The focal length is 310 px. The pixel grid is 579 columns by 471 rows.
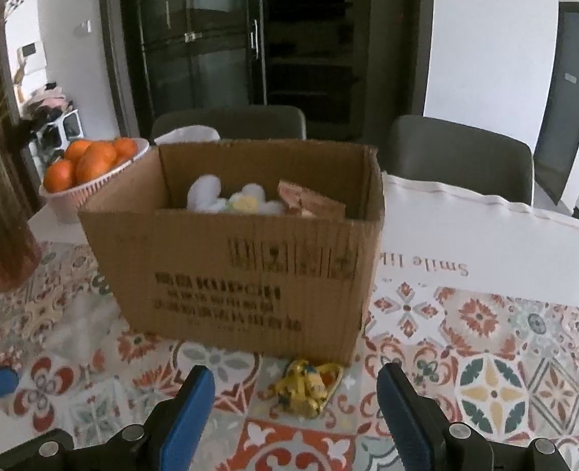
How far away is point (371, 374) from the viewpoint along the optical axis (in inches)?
10.05

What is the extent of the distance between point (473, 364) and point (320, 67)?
1532 millimetres

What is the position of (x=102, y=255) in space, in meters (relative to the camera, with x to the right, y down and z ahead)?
(-0.159, 0.011, 0.233)

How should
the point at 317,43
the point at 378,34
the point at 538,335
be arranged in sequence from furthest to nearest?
the point at 317,43 > the point at 378,34 > the point at 538,335

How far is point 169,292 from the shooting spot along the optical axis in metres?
0.242

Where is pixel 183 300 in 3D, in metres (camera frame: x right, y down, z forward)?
(-0.087, 0.051, 0.244)

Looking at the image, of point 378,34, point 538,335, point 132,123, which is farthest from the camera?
point 132,123

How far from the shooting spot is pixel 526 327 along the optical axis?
284 millimetres

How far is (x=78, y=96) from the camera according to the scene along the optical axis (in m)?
1.440

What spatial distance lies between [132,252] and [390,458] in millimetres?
261

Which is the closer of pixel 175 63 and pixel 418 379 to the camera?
pixel 418 379

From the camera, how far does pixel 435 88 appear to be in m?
1.135

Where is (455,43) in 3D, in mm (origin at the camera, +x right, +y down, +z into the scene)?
(668, -835, 994)

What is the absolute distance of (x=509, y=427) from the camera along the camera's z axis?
0.633 feet

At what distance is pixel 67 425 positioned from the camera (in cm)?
20.4

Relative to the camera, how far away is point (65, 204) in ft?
1.557

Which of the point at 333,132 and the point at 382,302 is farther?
the point at 333,132

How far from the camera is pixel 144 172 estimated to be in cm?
30.6

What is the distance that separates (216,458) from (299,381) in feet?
0.309

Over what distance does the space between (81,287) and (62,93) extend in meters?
1.835

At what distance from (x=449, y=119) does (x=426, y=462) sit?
56.92 inches

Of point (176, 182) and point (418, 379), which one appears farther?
point (176, 182)

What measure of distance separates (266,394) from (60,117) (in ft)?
6.204
